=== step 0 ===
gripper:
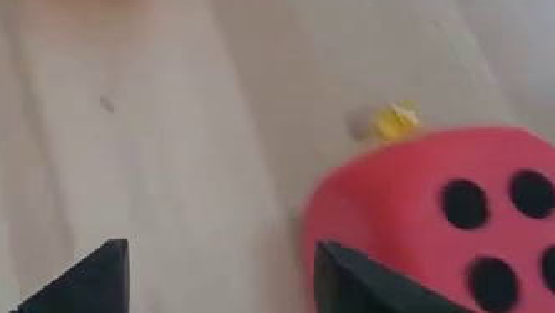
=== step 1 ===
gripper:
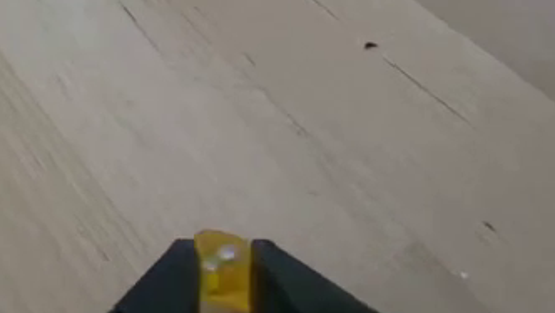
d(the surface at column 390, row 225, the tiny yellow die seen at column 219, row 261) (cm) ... 3.9
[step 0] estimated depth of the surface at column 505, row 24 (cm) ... 33.6
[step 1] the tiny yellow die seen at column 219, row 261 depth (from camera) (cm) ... 11.3
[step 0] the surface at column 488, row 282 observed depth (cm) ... 19.6
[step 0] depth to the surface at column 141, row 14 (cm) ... 27.0
